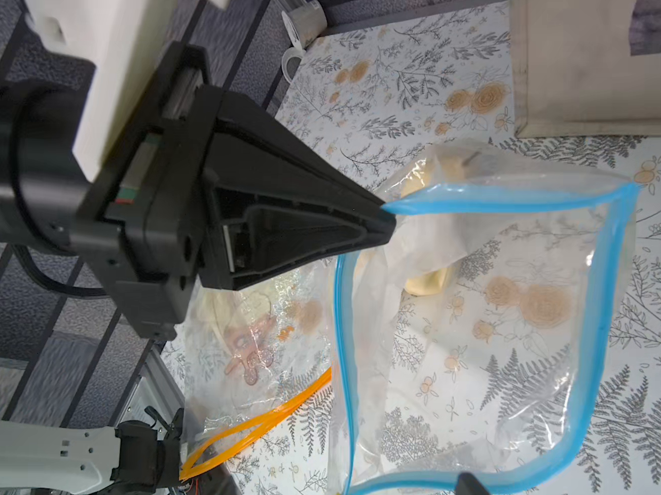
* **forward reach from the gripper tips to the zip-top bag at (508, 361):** 19.7 cm
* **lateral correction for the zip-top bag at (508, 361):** 15.3 cm right
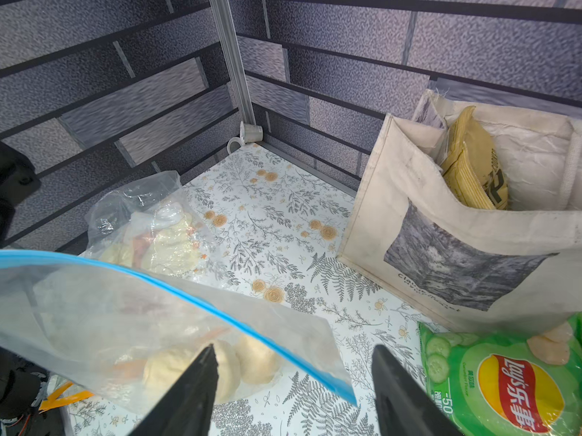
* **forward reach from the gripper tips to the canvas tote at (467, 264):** 20.0 cm
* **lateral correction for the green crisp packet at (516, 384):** 26.7 cm right
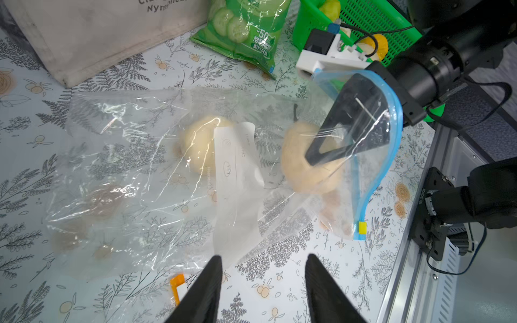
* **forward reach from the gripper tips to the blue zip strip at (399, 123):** 8.2 cm
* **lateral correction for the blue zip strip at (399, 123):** 11.2 cm right
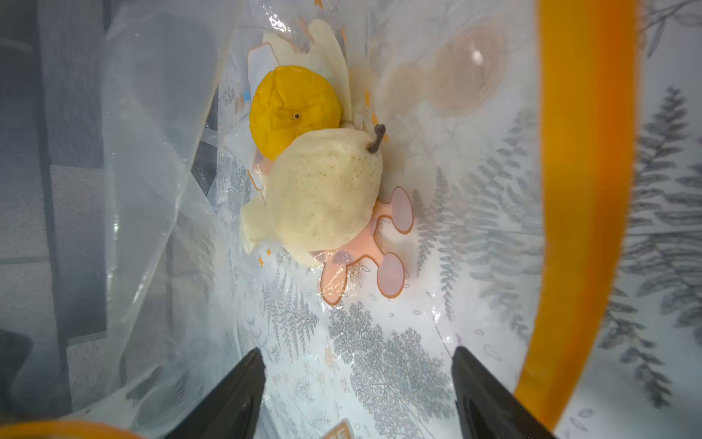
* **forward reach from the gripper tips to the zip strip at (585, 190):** 2.3 cm
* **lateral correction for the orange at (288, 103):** 4.9 cm left
